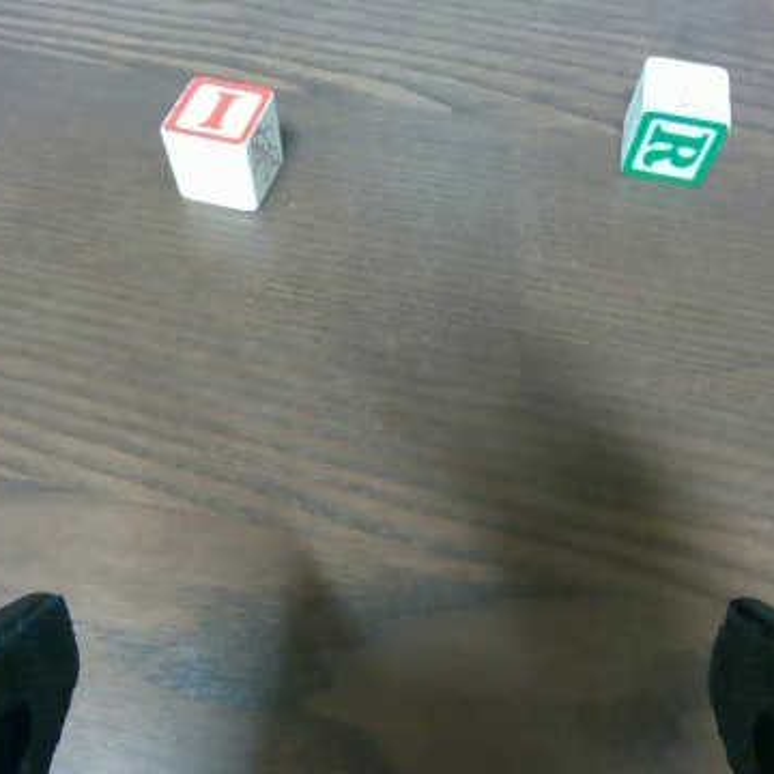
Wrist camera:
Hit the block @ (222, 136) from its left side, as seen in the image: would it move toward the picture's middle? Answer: Yes
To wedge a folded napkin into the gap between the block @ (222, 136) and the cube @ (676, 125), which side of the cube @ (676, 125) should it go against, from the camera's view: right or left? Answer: Left
